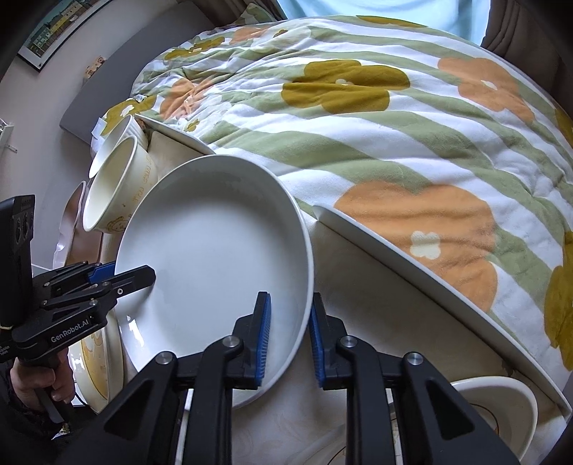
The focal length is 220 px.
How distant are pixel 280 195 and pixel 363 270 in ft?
0.21

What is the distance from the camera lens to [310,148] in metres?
0.35

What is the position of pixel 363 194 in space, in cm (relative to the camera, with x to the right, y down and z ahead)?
(11.1, -7.3, 30.3)

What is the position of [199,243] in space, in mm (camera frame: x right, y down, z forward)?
(-70, -1, 164)

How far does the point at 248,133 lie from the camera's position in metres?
0.43

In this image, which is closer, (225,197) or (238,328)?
(238,328)

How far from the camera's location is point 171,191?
16.4 cm

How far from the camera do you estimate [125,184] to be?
14.9cm

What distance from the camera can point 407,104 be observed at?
33.1 cm

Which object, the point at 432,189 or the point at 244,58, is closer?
the point at 432,189

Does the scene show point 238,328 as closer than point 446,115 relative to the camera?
Yes

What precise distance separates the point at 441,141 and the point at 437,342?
36.8cm

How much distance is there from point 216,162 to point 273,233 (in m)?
0.07

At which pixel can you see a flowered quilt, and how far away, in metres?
[376,118], 0.336 metres

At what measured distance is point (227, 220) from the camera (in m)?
0.16

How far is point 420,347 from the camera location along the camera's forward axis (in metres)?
0.09

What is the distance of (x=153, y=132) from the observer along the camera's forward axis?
242 millimetres

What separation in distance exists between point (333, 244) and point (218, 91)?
2.344ft
